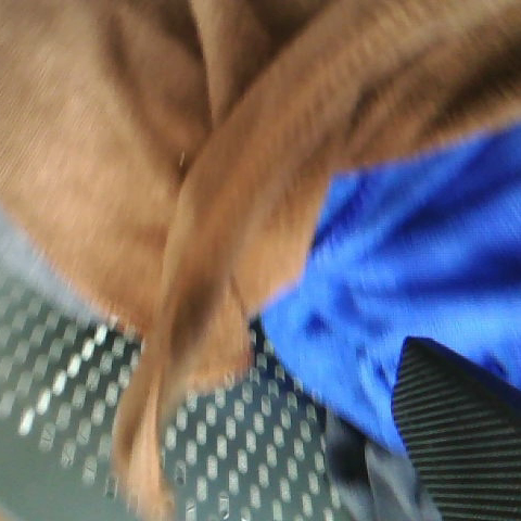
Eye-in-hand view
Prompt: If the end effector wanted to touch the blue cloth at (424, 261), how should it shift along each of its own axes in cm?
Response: Right: 7.8 cm, up: 0.4 cm and forward: 5.5 cm

